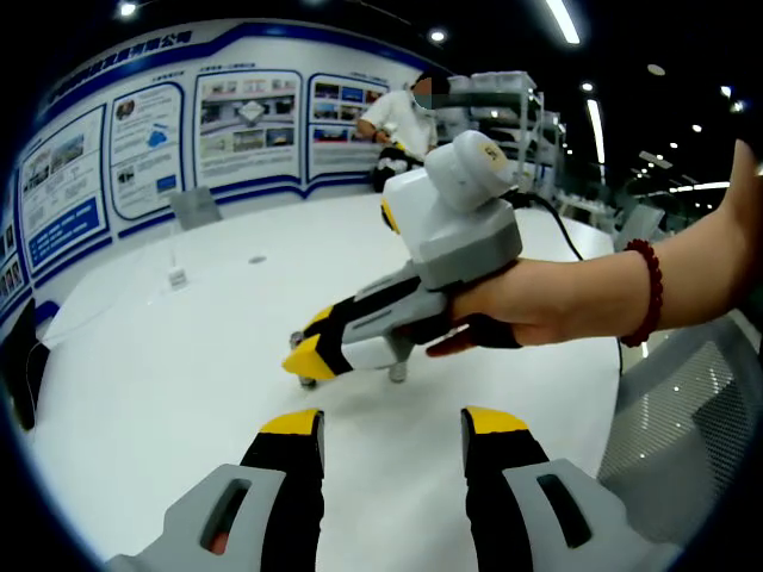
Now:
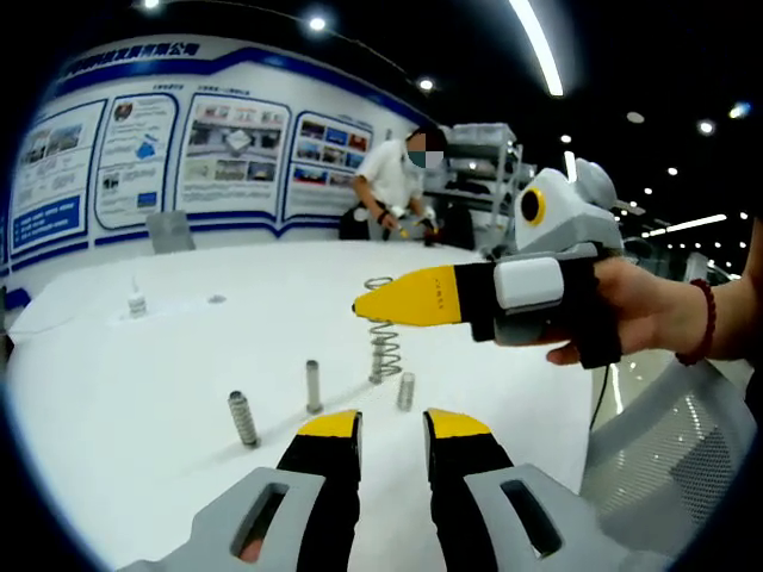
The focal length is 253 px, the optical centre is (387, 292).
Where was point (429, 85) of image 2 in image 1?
[440, 36]
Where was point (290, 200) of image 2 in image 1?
[313, 161]
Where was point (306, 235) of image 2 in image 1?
[334, 192]
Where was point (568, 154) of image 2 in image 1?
[591, 103]
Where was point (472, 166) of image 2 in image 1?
[494, 114]
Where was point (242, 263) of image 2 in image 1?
[275, 225]
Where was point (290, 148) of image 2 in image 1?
[306, 111]
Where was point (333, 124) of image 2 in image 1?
[346, 83]
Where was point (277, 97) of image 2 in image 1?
[284, 64]
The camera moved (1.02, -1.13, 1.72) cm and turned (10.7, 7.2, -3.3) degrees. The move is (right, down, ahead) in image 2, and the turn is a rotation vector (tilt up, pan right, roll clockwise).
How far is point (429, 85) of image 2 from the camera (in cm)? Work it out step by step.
Match in image 1: (440, 36)
Lens distortion: too large to triangulate
Depth ≈ 223.5 cm
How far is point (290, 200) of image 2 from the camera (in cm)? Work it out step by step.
Match in image 1: (313, 161)
Lens distortion: too large to triangulate
Depth ≈ 212.9 cm
